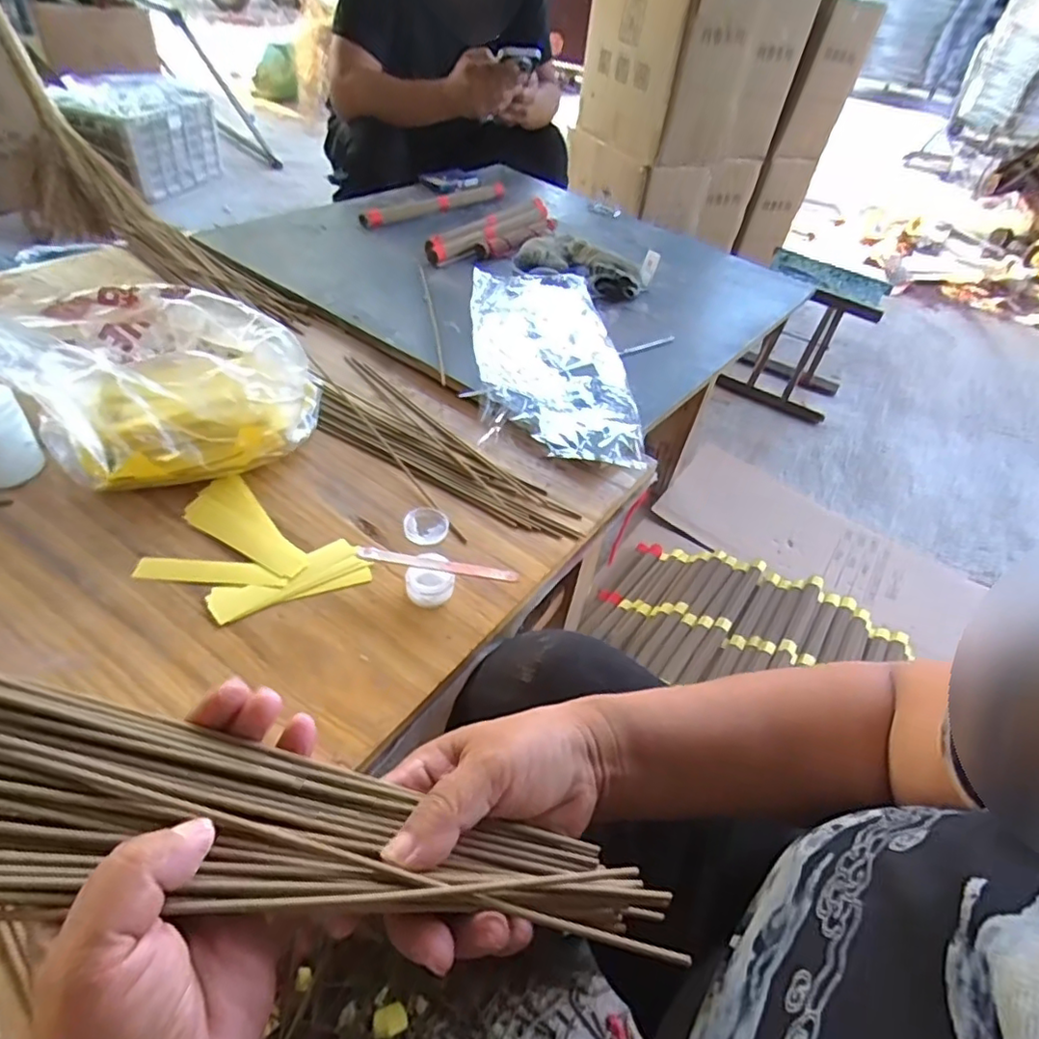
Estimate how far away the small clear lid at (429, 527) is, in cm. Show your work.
Edges: (402, 527), (449, 527)
True span ≈ 4.0 cm
Apparent span = 449 - 402 = 47 px
Focal length ≈ 610 px
Depth = focal length × true span / apparent span = 610 × 4.0 / 47 = 51.9 cm
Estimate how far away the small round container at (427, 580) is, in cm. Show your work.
Edges: (430, 553), (430, 608)
True span ≈ 4.3 cm
Apparent span = 608 - 553 = 55 px
Depth = focal length × true span / apparent span = 610 × 4.3 / 55 = 47.7 cm
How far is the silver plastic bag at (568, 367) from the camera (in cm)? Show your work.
Edges: (474, 269), (643, 468)
True span ≈ 30.9 cm
Apparent span = √((643 - 474)² + (468 - 269)²) = 261 px
Depth = focal length × true span / apparent span = 610 × 30.9 / 261 = 72.2 cm
